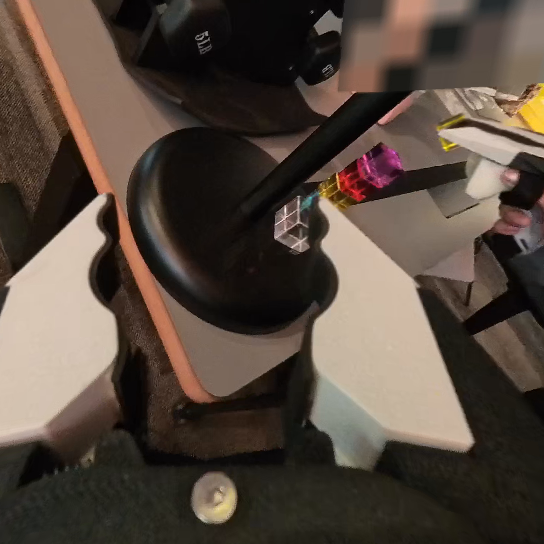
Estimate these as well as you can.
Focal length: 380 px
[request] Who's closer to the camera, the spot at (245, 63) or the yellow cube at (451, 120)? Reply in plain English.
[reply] Between the spot at (245, 63) and the yellow cube at (451, 120), the one that comes first in depth is the yellow cube at (451, 120).
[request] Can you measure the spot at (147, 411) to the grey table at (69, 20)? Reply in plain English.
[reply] The spot at (147, 411) and the grey table at (69, 20) are 86.5cm apart.
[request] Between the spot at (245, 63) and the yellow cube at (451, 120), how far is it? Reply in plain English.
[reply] The real-world distance between the yellow cube at (451, 120) and the spot at (245, 63) is approximately 30.2cm.
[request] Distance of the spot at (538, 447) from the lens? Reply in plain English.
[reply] The estimated depth of the spot at (538, 447) from the camera is 6.9cm.
